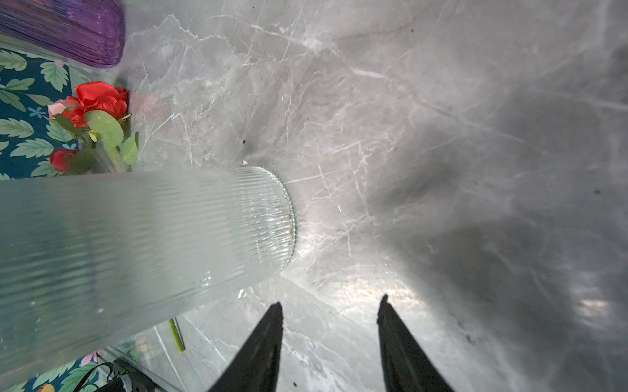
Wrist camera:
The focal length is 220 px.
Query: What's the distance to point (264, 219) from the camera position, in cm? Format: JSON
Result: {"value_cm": 14.4}
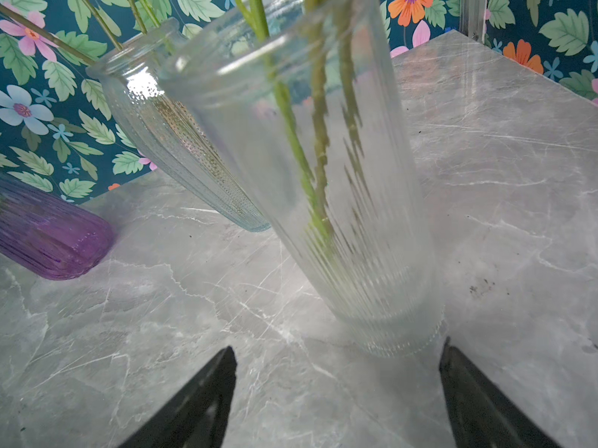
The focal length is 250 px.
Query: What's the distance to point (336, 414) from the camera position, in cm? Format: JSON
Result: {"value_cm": 18.1}
